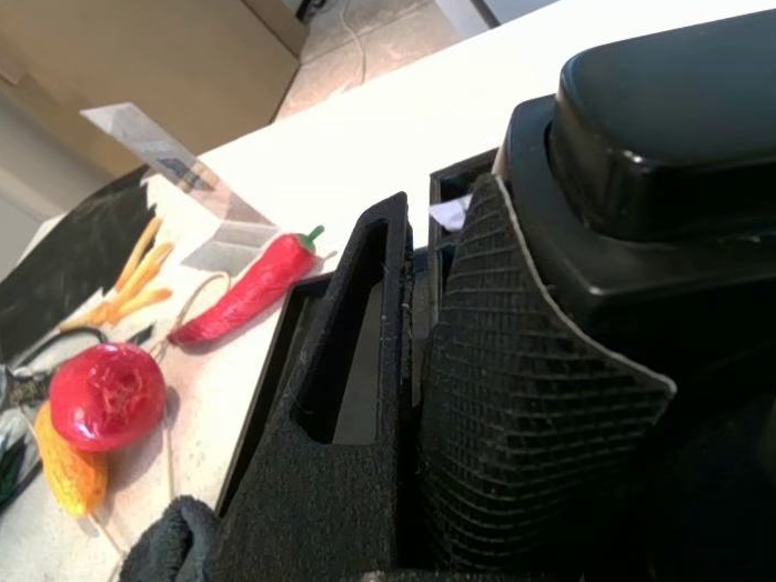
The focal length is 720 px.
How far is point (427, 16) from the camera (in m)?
2.65
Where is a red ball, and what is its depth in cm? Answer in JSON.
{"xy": [107, 384], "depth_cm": 50.1}
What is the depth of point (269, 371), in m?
0.47
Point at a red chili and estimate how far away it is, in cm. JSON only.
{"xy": [289, 257], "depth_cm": 52.5}
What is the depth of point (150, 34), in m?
2.54
